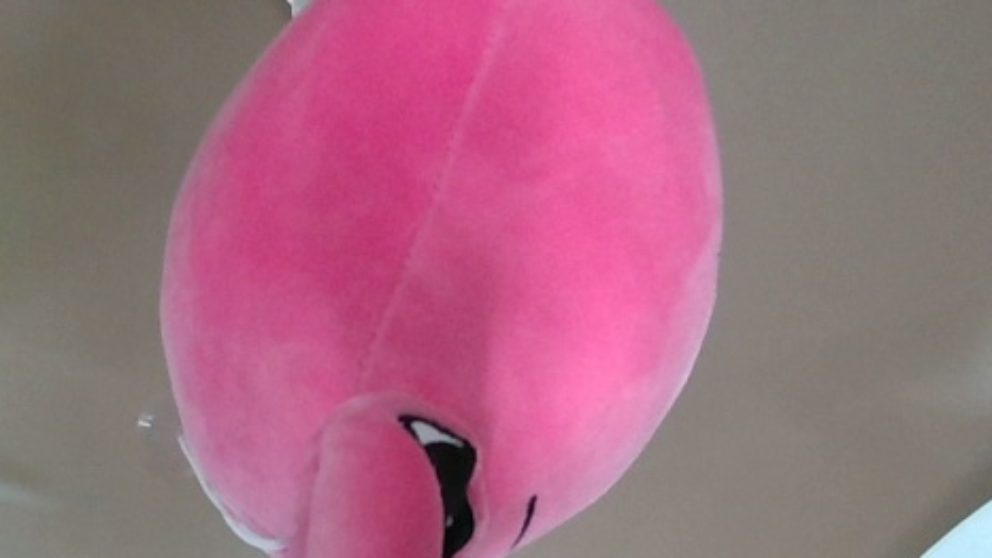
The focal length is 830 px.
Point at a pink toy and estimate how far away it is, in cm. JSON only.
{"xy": [439, 271], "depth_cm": 17.6}
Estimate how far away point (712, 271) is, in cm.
20.3
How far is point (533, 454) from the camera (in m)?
0.174
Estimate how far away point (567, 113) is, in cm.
18.8
